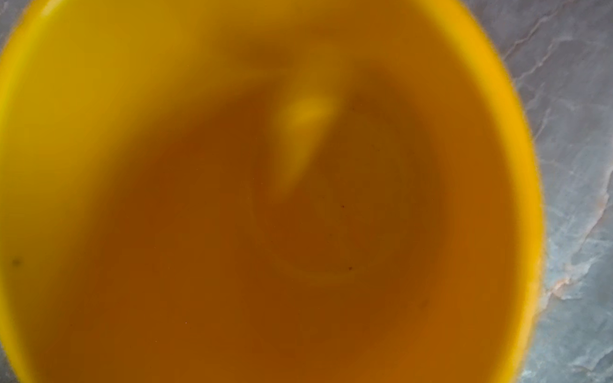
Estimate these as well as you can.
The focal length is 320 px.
Let me check the distance from the surface at (x=549, y=217) to the surface at (x=598, y=244). In cm, please.
Answer:
2.1
Let me check the distance from the surface at (x=516, y=32) to the surface at (x=576, y=285). In cm, please.
Answer:
10.2
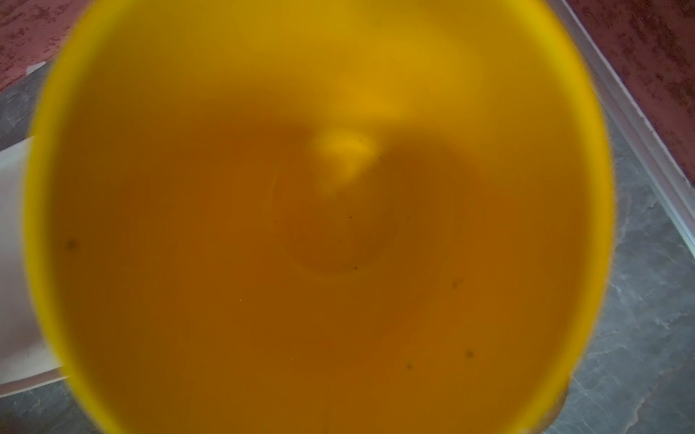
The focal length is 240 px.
Let me check the distance from the surface at (x=608, y=415) to the surface at (x=629, y=28). In cm, please.
Answer:
30.6
Let me check the distance from the surface at (x=62, y=388) to the surface at (x=65, y=384). In cm, please.
Answer:
0.5
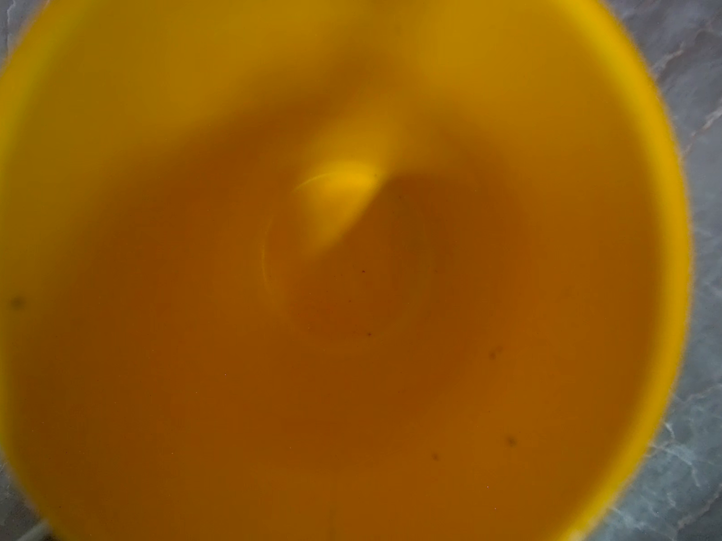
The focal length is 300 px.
Let me check the distance from the surface at (x=4, y=497) to the surface at (x=634, y=31). In cm, please.
Answer:
41.7
Let me check the distance from the surface at (x=696, y=501) to the surface at (x=707, y=190). In cm, please.
Answer:
12.6
